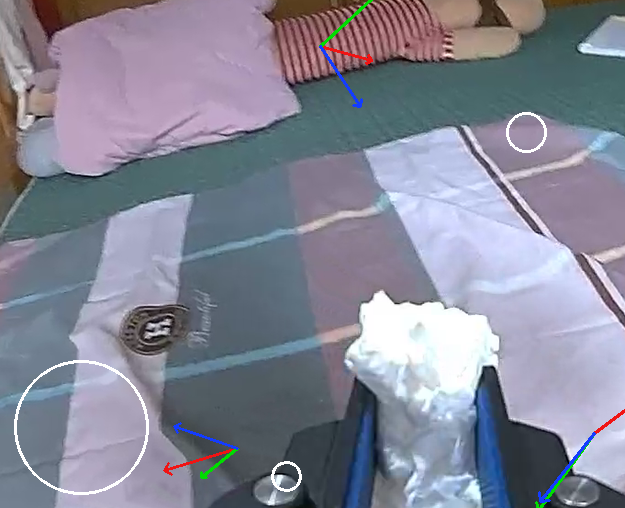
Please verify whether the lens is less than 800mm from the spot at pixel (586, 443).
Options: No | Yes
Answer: Yes
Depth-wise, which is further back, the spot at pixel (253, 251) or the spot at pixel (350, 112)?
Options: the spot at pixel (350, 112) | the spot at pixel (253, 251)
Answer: the spot at pixel (350, 112)
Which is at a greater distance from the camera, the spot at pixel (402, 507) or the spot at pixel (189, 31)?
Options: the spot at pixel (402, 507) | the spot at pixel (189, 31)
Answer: the spot at pixel (189, 31)
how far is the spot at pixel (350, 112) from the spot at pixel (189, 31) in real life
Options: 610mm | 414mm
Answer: 414mm
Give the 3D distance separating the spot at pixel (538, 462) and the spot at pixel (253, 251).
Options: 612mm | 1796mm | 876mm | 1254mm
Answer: 612mm
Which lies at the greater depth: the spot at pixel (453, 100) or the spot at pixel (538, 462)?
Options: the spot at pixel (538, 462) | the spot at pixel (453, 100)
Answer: the spot at pixel (453, 100)
